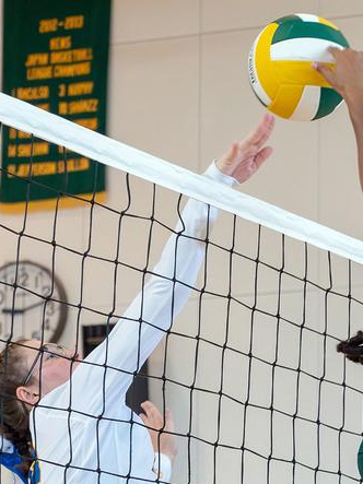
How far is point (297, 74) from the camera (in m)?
3.404
